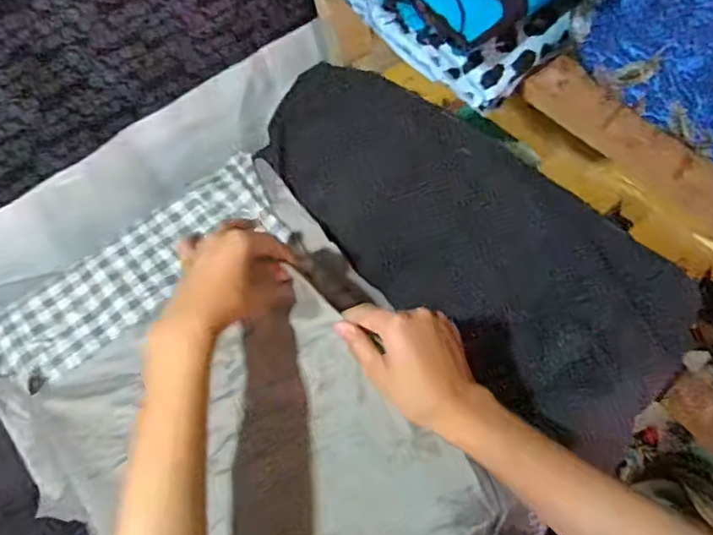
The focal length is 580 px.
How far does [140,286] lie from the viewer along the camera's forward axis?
60.9 cm

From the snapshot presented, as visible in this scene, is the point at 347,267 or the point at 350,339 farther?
the point at 347,267

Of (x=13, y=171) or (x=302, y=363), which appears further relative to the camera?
(x=13, y=171)

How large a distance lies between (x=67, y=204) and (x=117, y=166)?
8.2cm

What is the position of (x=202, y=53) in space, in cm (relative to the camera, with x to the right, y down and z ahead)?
(-19.9, -28.0, 76.6)

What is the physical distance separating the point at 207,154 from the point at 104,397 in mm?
423

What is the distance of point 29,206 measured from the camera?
808 millimetres

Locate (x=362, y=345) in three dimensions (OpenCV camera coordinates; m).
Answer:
(0.006, 0.058, 0.450)

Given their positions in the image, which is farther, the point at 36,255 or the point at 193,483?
the point at 36,255

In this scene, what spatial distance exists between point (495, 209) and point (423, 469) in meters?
0.266

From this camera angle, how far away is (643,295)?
1.710 feet

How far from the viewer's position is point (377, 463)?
19.06 inches

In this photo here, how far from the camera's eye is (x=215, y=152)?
2.859 feet

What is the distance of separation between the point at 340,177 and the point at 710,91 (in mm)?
417

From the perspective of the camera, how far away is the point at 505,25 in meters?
0.389

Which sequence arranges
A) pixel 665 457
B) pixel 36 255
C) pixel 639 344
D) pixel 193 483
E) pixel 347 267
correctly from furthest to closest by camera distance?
1. pixel 36 255
2. pixel 665 457
3. pixel 347 267
4. pixel 639 344
5. pixel 193 483

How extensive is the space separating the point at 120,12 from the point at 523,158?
482 millimetres

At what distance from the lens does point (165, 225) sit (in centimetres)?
64.2

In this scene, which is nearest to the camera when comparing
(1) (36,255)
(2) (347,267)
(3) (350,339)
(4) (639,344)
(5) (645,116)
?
(5) (645,116)

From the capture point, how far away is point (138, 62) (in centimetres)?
72.0

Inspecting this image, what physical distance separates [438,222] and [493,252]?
71 mm

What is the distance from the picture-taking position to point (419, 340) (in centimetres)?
42.6

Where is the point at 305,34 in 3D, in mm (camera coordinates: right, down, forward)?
(-74, -344, 849)
